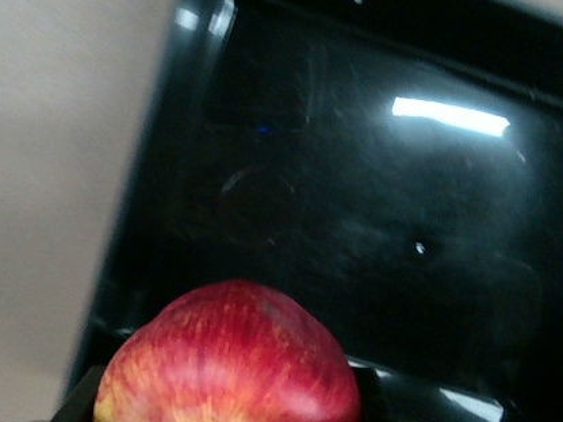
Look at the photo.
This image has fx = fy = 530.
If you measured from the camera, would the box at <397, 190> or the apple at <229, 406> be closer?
the apple
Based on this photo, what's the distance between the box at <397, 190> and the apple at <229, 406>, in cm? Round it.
22cm
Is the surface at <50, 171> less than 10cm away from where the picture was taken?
no
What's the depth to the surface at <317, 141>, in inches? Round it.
12in
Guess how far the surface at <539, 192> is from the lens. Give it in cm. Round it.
32cm
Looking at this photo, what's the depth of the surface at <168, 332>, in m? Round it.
0.13m
